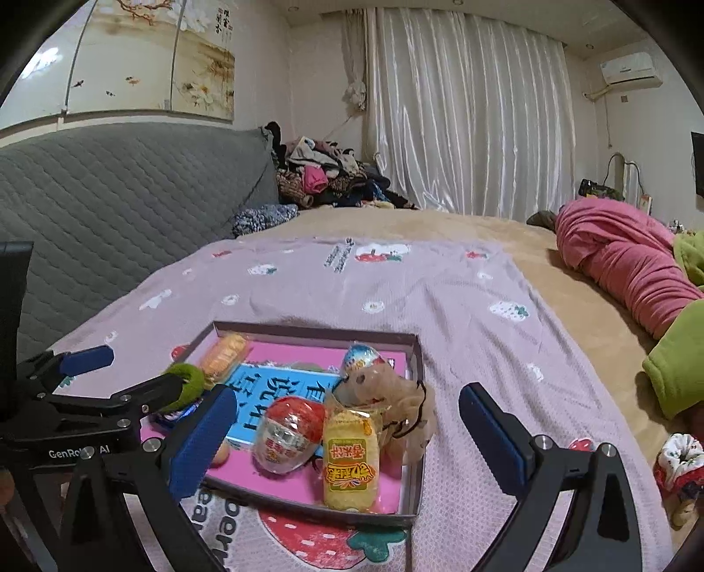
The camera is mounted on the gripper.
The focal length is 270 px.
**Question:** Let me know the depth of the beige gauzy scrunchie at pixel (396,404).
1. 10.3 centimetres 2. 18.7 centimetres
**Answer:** 2

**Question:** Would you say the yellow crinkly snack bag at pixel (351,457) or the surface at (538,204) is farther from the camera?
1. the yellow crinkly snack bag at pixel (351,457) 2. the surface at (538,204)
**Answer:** 2

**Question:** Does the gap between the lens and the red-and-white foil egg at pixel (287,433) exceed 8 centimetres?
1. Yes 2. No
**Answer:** 1

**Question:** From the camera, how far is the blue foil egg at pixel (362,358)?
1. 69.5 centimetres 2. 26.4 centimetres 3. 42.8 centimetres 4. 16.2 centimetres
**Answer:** 2

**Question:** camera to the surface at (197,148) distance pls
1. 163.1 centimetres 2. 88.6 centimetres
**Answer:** 2

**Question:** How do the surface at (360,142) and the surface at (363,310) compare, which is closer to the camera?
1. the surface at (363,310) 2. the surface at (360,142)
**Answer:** 1

